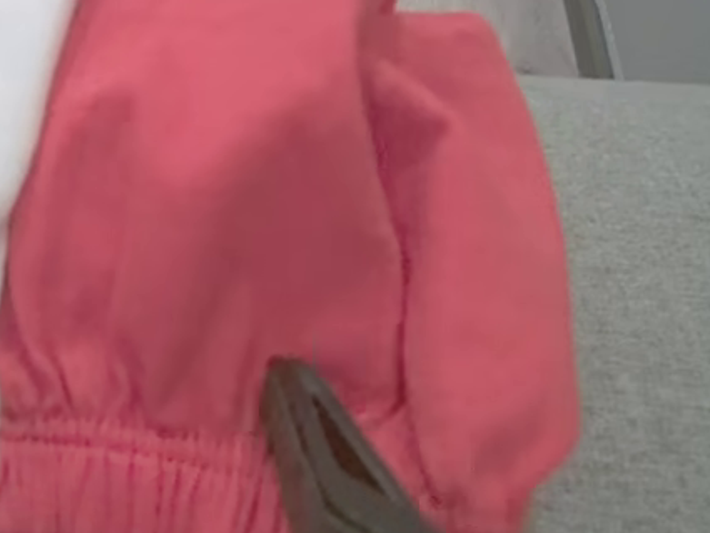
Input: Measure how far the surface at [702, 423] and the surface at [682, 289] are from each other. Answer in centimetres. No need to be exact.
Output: Best guess: 4 centimetres.
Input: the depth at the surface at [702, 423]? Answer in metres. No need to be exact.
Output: Approximately 0.19 metres.
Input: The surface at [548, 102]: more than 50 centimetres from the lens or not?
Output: nope
